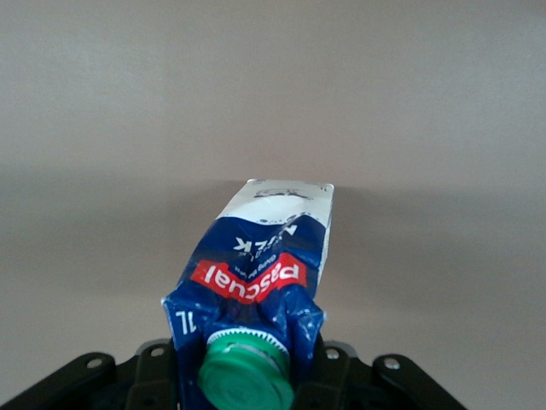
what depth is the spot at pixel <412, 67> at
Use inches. Around 12.5 inches.
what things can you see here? a pascual milk carton, black gripper fingers, a plain light surface
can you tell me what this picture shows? a blue and white one-litre pascual carton appears upside down between black gripper fingers, against a plain greyish-beige background.
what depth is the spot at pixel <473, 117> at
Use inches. Around 12.9 inches.
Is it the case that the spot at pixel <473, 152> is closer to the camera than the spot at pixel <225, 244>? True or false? False.
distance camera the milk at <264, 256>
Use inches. Around 5.5 inches.
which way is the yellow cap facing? the cap is green, not yellow, and it faces toward the camera.
